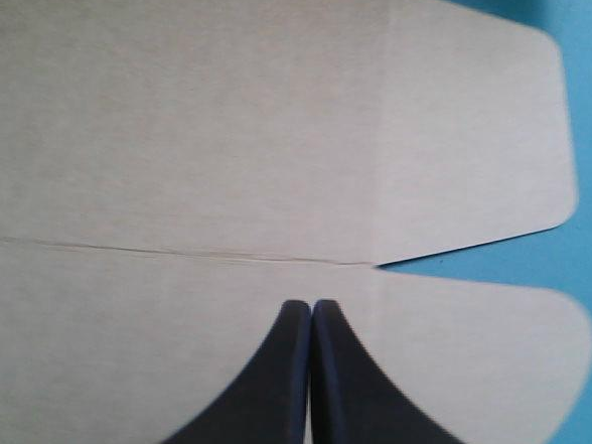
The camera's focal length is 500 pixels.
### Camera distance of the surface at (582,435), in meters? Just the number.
0.211

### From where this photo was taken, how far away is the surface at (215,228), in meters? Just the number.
0.244

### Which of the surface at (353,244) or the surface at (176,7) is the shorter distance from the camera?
surface at (353,244)

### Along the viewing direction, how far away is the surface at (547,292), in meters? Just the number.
0.232

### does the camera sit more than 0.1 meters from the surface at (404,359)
yep

